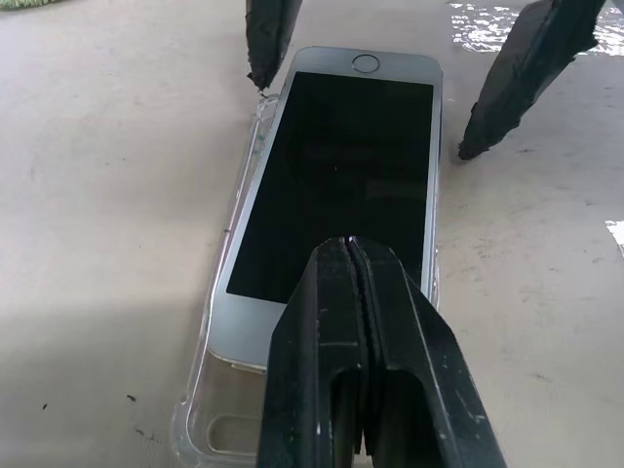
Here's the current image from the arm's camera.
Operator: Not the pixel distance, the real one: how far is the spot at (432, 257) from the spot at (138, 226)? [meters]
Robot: 0.087 m
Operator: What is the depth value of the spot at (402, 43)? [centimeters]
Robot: 17.5 cm
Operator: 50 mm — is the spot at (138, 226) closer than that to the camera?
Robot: no
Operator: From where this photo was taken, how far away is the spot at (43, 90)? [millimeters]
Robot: 148 mm
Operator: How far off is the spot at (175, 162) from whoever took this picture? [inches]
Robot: 5.1 in
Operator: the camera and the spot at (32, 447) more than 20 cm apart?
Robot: no
